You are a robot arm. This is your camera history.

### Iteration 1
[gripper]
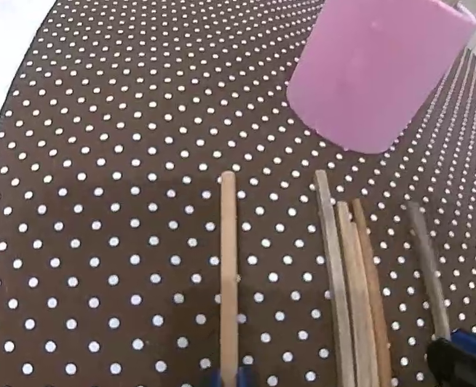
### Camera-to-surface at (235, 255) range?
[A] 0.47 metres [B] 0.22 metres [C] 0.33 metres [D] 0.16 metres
D

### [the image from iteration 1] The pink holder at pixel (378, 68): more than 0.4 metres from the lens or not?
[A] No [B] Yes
A

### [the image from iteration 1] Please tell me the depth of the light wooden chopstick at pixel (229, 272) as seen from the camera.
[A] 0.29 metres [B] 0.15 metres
B


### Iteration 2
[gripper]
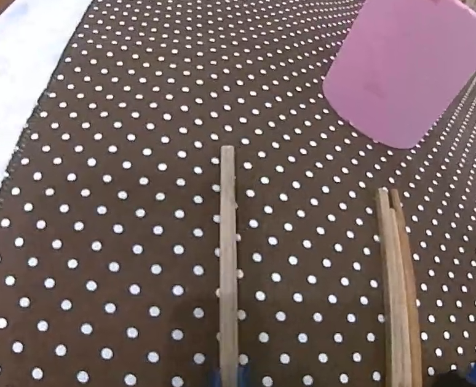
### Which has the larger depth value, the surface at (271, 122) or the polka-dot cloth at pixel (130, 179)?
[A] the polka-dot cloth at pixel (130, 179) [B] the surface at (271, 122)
B

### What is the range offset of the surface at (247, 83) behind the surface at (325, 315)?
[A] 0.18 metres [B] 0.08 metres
B

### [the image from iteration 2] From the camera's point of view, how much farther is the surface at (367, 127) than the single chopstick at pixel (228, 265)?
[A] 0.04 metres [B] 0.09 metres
B

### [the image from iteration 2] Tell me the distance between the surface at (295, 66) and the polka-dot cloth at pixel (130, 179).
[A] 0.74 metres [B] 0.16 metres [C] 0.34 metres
B


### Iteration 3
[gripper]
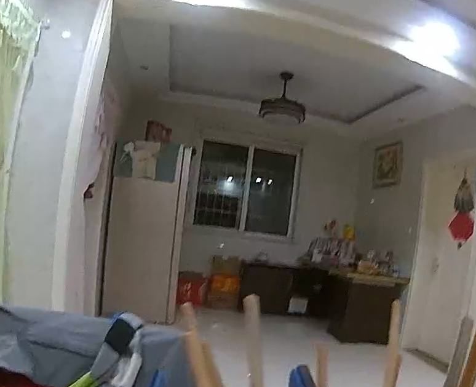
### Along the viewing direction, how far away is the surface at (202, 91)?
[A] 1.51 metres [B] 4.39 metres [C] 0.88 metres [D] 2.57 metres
B

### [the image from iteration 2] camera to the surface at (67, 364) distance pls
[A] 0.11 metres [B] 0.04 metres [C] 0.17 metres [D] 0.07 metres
A

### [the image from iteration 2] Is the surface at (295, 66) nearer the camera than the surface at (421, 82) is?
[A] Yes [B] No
B

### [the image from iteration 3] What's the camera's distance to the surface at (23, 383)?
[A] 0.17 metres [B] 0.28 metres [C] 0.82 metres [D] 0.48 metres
D

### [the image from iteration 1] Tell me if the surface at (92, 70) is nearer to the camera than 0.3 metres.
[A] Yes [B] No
A

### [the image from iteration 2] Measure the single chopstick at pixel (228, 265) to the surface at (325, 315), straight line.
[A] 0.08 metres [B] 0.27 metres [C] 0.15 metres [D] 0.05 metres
D

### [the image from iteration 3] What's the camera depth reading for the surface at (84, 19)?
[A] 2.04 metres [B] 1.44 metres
A

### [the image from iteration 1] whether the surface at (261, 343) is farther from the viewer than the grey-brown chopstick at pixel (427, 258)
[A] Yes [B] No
B

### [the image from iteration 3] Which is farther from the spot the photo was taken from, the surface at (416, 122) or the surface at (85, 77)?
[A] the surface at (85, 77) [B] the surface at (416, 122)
B

